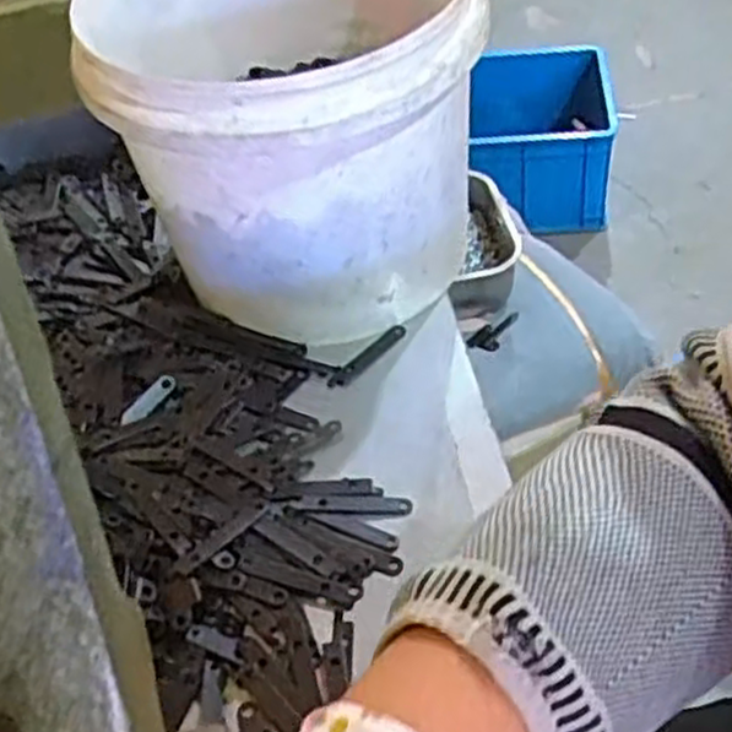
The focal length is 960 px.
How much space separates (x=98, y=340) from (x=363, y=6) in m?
0.232

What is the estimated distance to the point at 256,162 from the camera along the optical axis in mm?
422

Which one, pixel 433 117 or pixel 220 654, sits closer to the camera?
pixel 220 654

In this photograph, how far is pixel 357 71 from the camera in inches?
15.87

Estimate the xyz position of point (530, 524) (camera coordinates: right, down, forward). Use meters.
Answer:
(0.050, 0.048, 0.285)

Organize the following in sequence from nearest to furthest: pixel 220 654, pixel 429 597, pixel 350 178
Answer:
pixel 429 597 → pixel 220 654 → pixel 350 178

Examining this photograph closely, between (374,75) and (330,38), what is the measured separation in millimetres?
176

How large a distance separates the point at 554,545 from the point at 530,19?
2441 millimetres

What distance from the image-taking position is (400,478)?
44.0 centimetres

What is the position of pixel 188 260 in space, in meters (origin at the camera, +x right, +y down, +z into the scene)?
(-0.092, -0.054, 0.514)

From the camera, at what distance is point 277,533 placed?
16.63 inches

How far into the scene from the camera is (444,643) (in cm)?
25.6

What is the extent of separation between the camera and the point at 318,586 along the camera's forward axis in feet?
1.323

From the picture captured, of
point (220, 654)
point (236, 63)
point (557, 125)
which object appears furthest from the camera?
point (557, 125)

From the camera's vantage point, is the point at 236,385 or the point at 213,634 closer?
the point at 213,634

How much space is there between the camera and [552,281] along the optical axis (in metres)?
0.913

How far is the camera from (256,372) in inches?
19.60

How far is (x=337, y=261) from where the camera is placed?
1.555ft

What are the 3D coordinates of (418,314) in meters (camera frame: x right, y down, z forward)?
(0.029, -0.027, 0.517)

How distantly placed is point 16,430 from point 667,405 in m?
0.240

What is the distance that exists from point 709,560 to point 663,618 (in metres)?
0.026

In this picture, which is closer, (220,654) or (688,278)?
(220,654)

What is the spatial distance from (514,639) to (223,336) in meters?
0.304
